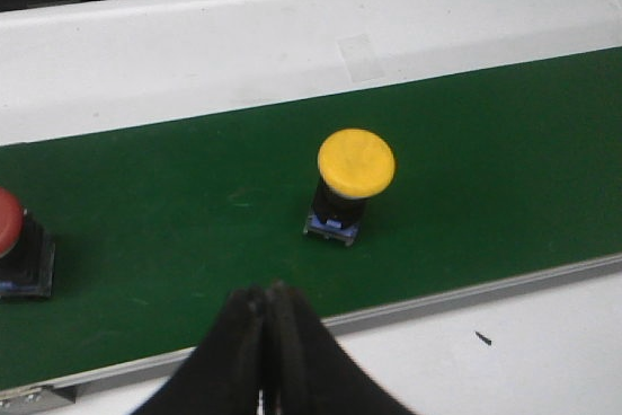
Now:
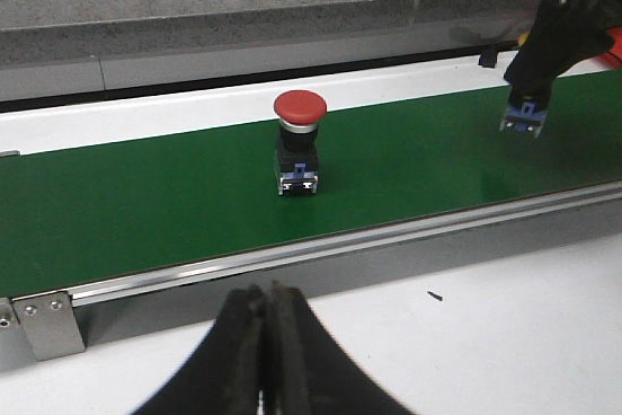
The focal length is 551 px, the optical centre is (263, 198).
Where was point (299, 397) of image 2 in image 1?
on the gripper
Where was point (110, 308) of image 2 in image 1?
hidden
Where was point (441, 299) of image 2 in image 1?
[490, 343]
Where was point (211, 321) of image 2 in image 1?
hidden
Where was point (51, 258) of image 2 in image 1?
[22, 336]
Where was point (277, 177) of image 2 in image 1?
[312, 216]
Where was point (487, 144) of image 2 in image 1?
[587, 156]
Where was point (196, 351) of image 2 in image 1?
on the gripper
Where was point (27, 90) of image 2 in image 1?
out of view
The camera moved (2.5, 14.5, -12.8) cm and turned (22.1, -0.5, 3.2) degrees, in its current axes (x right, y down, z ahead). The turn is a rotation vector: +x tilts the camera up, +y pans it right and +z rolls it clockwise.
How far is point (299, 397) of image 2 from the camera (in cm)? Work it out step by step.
In image 1: it moves with the camera, so can't triangulate
Estimated depth ≈ 7.7 cm
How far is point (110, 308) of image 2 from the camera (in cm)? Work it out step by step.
In image 1: hidden, so can't triangulate
Estimated depth ≈ 42.9 cm
